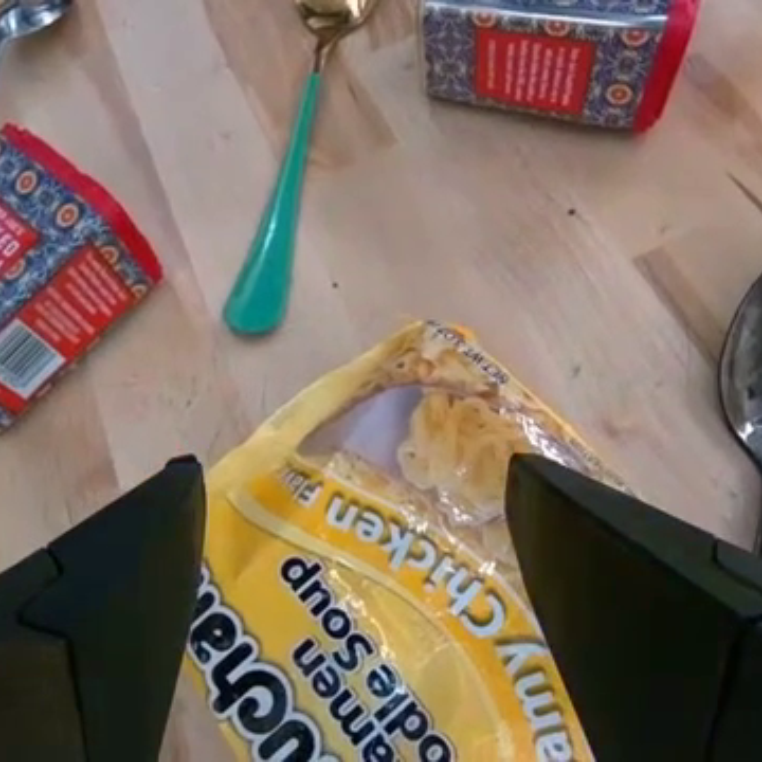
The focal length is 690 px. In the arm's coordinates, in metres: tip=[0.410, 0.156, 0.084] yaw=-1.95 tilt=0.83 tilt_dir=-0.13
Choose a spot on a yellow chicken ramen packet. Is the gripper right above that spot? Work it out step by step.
Yellow chicken ramen packet: at (418, 553)
Going straight down, the gripper lands at: (411, 556)
Error right in the picture ≈ 0.002 m
Error up in the picture ≈ 0.001 m
Picture right, in the arm's axes = (cos(yaw), sin(yaw)) = (cos(-1.95), sin(-1.95)) = (-0.370, -0.929)
Picture up, in the arm's axes = (-sin(yaw), cos(yaw)) = (0.929, -0.370)
Move = error right × picture right + error up × picture up = 0.002 × (-0.370, -0.929) + 0.001 × (0.929, -0.370) = (0.000, -0.002) m
Goal = tip + move = (0.410, 0.156) + (0.000, -0.002) = (0.410, 0.154) m
Length of the move = √(0.000² + (-0.002)²) = 0.002 m
Lined up (within 0.02 m)? 0.002 < 0.02, so yes
